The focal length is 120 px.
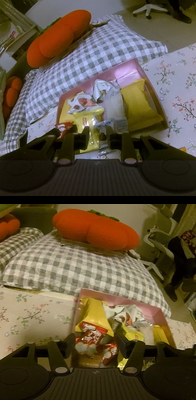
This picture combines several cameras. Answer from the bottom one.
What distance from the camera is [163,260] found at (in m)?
1.738

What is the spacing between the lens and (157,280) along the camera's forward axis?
1570 millimetres

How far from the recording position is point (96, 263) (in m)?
0.339

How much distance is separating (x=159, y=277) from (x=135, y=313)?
5.231 feet

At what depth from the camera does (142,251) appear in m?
1.900

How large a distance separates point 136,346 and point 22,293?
0.933 ft

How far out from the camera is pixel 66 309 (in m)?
0.275

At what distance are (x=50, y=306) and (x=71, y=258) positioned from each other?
0.145 metres

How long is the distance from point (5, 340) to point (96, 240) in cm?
35.9

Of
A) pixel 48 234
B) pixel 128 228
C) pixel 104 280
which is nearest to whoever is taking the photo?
pixel 104 280

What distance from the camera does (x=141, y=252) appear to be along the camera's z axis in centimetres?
192.0

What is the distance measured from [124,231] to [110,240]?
0.078 m

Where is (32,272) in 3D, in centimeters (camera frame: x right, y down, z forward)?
(-16.7, -7.7, 26.4)

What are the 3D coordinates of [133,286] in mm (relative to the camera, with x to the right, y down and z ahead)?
(107, -47, 345)

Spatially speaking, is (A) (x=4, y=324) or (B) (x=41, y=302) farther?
(B) (x=41, y=302)

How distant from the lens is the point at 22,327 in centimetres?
20.2

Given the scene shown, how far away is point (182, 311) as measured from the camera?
48.14 inches

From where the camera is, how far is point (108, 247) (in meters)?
0.366

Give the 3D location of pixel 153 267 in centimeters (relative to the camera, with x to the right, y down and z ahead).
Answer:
(82.9, -53.0, 160.3)

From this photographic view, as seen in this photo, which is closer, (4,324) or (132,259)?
(4,324)

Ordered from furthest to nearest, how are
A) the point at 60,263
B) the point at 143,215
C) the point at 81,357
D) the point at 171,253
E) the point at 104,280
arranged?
1. the point at 143,215
2. the point at 171,253
3. the point at 104,280
4. the point at 60,263
5. the point at 81,357

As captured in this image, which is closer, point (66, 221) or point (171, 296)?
point (66, 221)

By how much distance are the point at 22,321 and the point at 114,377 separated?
0.749 ft
